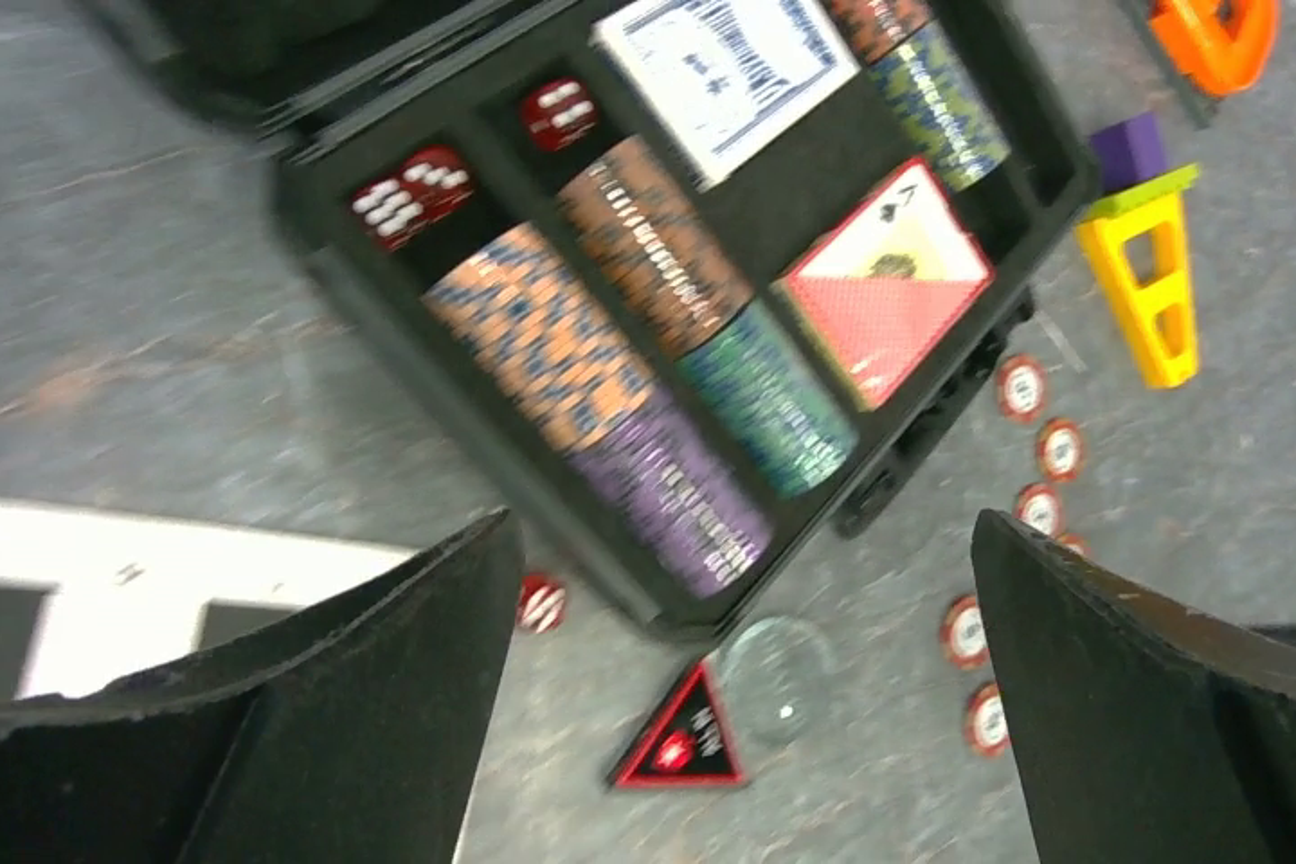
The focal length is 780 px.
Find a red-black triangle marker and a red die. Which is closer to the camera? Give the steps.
Red-black triangle marker: at (679, 755), depth ≈ 32.7 cm
Red die: at (557, 107), depth ≈ 26.6 cm
Depths: 26.6 < 32.7
Closer to the camera: red die
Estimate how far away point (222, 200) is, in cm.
25.5
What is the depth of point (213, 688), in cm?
7.0
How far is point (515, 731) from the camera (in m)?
0.300
